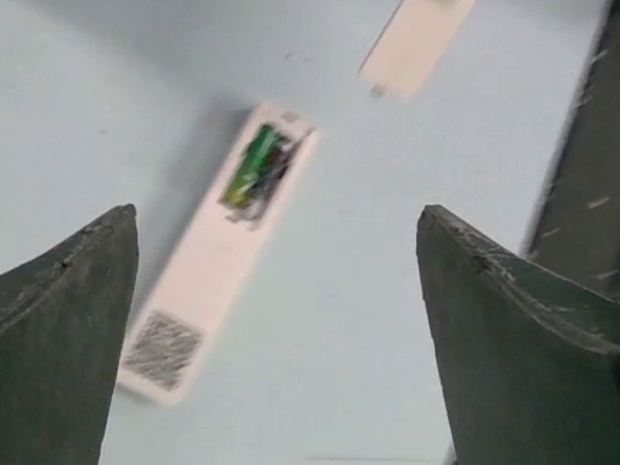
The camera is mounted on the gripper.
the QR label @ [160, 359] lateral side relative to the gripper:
left
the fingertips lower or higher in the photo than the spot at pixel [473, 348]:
higher
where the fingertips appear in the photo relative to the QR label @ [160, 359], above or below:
above
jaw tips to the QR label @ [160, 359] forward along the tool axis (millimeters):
23
